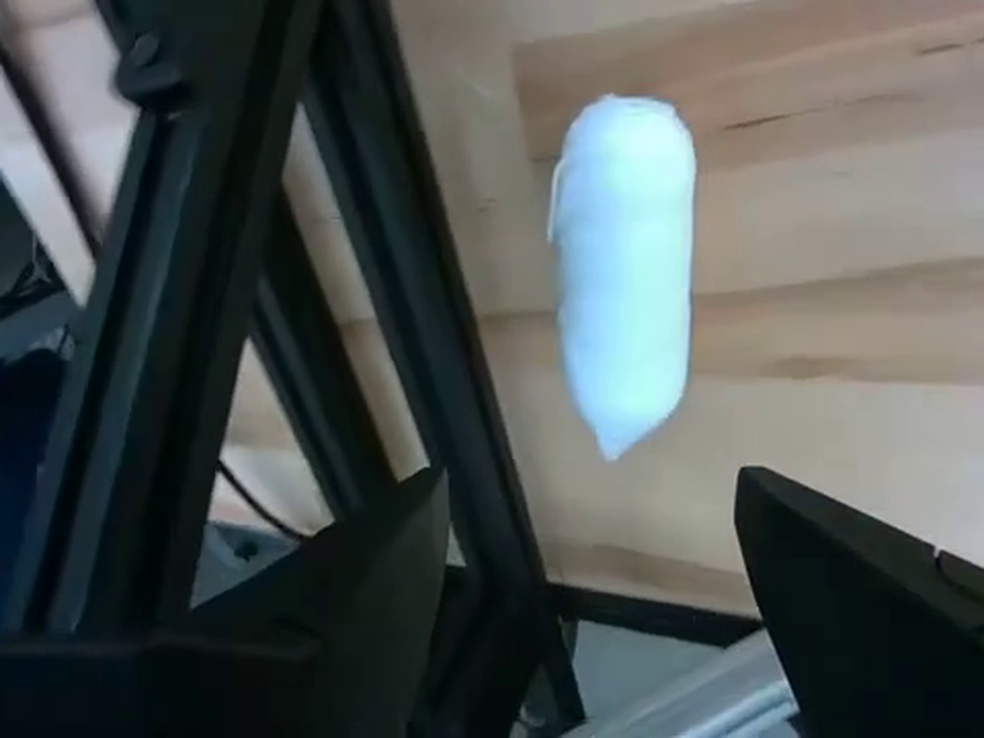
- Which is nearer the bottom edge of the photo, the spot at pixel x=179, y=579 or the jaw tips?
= the spot at pixel x=179, y=579
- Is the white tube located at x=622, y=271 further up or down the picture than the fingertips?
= up
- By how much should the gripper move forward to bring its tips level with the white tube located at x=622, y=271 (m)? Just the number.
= 0.044
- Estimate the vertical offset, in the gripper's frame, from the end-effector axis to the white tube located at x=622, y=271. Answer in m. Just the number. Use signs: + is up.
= 0.028
